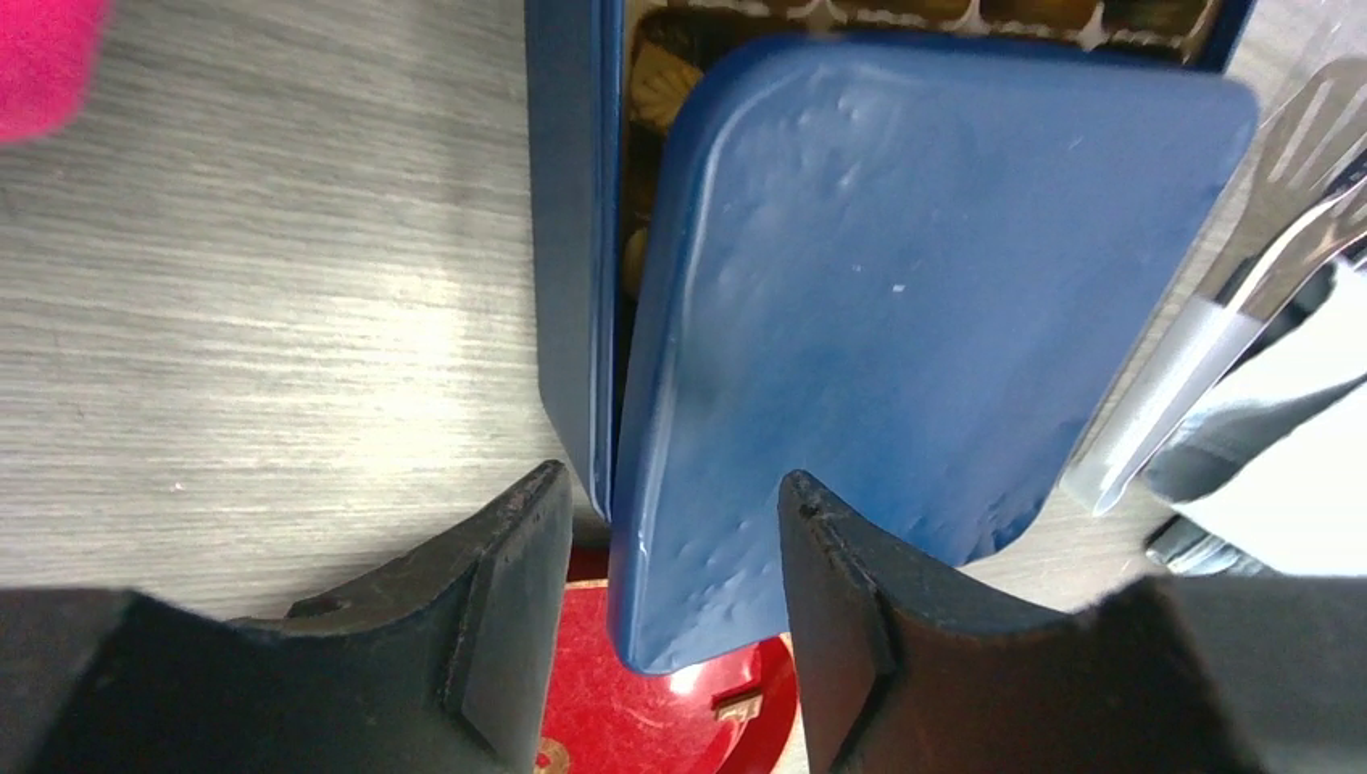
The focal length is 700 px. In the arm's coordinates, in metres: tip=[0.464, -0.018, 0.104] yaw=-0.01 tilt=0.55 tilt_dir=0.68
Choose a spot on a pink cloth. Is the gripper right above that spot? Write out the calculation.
Pink cloth: pixel (36, 73)
Where the gripper would land: (653, 450)
Offset right in the image ≈ -0.097 m
Offset up in the image ≈ 0.077 m
Image right, in the arm's axes = (cos(yaw), sin(yaw)) = (cos(-0.01), sin(-0.01)) = (1.000, -0.010)
Image up, in the arm's axes = (-sin(yaw), cos(yaw)) = (0.010, 1.000)
Move = offset right * image right + offset up * image up = -0.097 * (1.000, -0.010) + 0.077 * (0.010, 1.000) = (-0.096, 0.078) m
Goal = tip + move = (0.464, -0.018) + (-0.096, 0.078) = (0.368, 0.060) m
Distance to move = sqrt((-0.096)^2 + 0.078^2) = 0.124 m
Lined up (within 0.02 m)? 0.124 >= 0.02, so no
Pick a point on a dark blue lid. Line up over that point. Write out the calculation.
Dark blue lid: pixel (932, 208)
Where the gripper would land: (653, 450)
Offset right in the image ≈ 0.068 m
Offset up in the image ≈ 0.048 m
Image right, in the arm's axes = (cos(yaw), sin(yaw)) = (cos(-0.01), sin(-0.01)) = (1.000, -0.010)
Image up, in the arm's axes = (-sin(yaw), cos(yaw)) = (0.010, 1.000)
Move = offset right * image right + offset up * image up = 0.068 * (1.000, -0.010) + 0.048 * (0.010, 1.000) = (0.068, 0.047) m
Goal = tip + move = (0.464, -0.018) + (0.068, 0.047) = (0.532, 0.029) m
Distance to move = sqrt(0.068^2 + 0.047^2) = 0.083 m
Lined up to begin with (within 0.02 m)? 0.083 >= 0.02, so no
